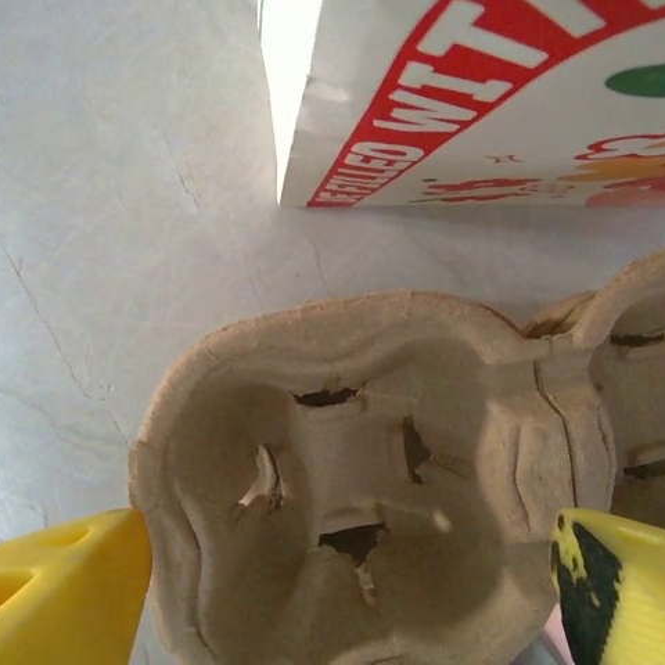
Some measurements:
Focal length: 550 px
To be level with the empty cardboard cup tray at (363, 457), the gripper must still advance 71 mm.
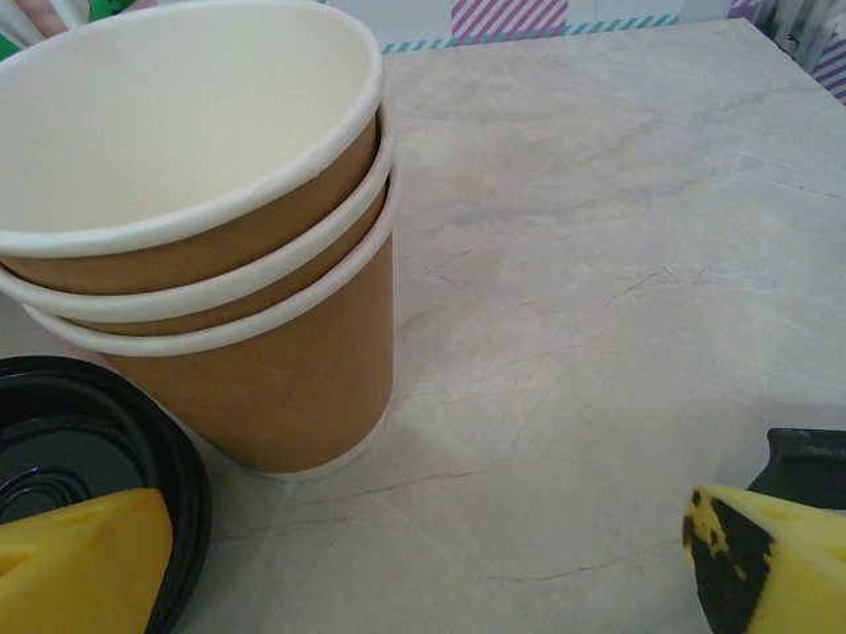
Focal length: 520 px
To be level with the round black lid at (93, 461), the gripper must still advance 46 mm.
